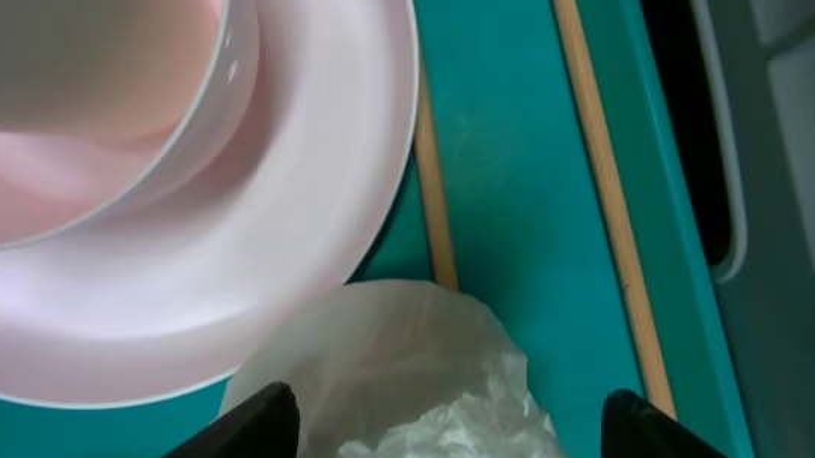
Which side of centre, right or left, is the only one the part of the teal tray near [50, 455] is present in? left
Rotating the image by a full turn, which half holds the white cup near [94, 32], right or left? left
